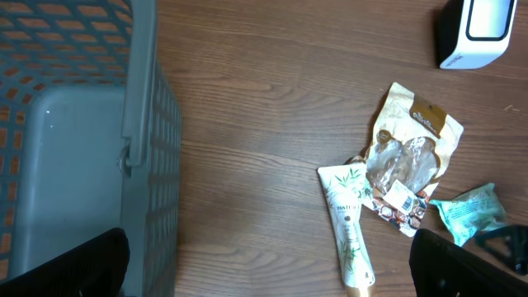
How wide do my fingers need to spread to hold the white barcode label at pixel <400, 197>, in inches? 1.8 inches
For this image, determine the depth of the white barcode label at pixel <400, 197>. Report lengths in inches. 17.1 inches
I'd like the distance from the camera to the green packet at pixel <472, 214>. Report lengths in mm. 455 millimeters
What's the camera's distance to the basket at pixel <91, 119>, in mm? 442 millimeters
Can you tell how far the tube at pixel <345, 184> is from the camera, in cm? 43.3 centimeters
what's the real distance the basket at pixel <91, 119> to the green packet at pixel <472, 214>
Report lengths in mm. 665 millimeters
